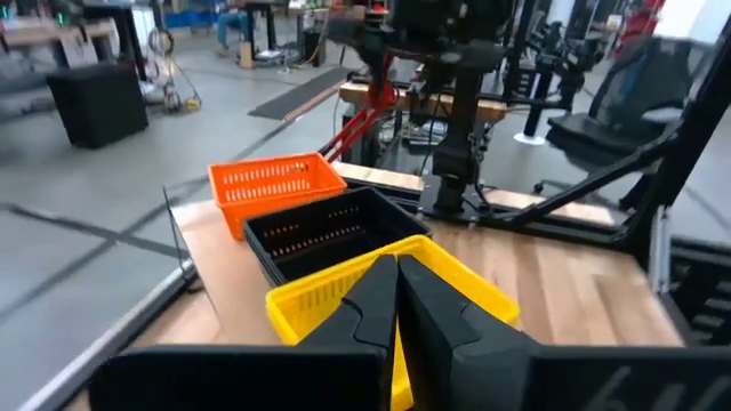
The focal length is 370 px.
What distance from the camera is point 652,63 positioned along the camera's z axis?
2.292 meters

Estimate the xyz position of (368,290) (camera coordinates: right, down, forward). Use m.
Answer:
(0.000, 0.017, 0.079)

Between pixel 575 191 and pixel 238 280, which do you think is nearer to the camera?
pixel 238 280

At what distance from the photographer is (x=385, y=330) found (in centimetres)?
6.2

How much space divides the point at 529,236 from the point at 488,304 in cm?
50.7

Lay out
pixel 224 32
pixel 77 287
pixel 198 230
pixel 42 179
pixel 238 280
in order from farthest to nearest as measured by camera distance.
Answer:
pixel 224 32 → pixel 42 179 → pixel 77 287 → pixel 198 230 → pixel 238 280

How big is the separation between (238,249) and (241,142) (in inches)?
121.11

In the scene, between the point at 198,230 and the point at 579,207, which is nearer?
the point at 198,230

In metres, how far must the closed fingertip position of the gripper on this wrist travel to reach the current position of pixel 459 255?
0.595

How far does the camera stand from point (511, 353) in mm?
41

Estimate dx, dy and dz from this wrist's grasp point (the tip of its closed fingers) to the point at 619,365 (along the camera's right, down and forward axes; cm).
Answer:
(1.4, -0.4, -7.5)

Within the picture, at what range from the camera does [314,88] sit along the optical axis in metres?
4.713

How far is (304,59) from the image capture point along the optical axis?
18.250 ft

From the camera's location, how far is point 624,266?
68.6 cm

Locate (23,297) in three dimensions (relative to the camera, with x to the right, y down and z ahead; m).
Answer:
(-1.508, 0.389, 1.603)

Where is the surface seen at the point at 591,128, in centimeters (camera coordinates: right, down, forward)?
(142.3, -51.1, 234.1)

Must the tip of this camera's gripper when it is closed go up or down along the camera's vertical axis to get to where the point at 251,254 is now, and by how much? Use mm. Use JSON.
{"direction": "down", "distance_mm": 32}

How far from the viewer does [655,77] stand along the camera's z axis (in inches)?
89.03

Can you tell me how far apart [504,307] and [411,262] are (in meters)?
0.223

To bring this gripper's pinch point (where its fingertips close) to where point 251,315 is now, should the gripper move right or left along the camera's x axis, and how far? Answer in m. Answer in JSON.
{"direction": "left", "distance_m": 0.117}

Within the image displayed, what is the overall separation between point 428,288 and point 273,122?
3858 mm

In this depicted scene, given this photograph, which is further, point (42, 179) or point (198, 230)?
point (42, 179)

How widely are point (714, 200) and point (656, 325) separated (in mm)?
2977

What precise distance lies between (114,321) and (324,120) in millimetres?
2766

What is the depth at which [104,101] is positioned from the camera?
2.924m

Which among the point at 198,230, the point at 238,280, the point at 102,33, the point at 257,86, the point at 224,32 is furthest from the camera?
the point at 224,32

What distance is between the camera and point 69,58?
3.371 meters
